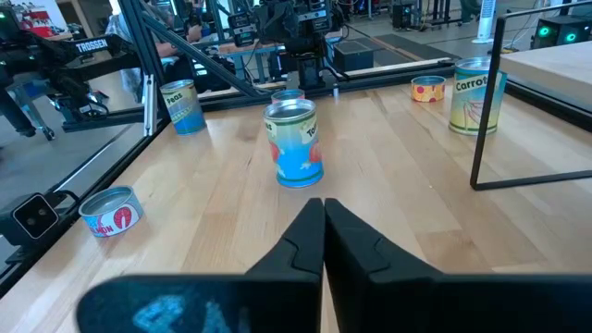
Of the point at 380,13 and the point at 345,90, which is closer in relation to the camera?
the point at 345,90

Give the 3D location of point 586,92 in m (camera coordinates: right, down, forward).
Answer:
(0.184, -0.046, 0.188)

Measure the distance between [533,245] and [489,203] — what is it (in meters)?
0.062

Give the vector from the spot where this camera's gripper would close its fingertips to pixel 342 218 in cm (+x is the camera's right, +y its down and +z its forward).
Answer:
(0.4, -0.2, -2.0)

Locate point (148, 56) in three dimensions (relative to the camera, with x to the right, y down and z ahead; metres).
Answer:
(-0.332, -0.244, 0.676)

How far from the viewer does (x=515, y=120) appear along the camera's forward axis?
1.531 ft

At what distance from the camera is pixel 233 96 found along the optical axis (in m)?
0.772

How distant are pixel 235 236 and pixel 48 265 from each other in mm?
214

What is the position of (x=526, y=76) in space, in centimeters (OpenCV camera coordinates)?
(18.6, -7.1, 23.7)

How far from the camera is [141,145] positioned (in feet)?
1.989

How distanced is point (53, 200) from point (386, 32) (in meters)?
5.081

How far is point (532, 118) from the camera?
464mm

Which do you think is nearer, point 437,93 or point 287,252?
point 287,252

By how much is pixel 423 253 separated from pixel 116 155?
70.1cm

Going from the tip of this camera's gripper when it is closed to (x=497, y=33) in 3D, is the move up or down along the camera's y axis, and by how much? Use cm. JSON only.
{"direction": "up", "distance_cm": 13.3}

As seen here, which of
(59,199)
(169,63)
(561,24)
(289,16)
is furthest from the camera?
(561,24)

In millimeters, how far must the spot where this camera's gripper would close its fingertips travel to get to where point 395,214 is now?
238

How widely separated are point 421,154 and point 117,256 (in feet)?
1.325

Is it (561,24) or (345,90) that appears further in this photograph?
(561,24)

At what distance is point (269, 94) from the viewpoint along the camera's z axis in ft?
2.372

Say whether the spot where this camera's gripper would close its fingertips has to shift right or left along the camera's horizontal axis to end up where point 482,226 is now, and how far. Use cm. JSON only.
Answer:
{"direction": "right", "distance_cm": 17.2}

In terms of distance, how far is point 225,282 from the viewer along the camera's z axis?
34 mm

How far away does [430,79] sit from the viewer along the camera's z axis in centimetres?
60.5

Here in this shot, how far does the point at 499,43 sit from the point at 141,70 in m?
0.697

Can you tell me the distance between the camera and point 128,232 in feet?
1.197

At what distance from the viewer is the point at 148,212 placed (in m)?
0.399

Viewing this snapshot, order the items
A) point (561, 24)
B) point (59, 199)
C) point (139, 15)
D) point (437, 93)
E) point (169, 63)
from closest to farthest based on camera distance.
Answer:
point (59, 199) → point (437, 93) → point (139, 15) → point (169, 63) → point (561, 24)
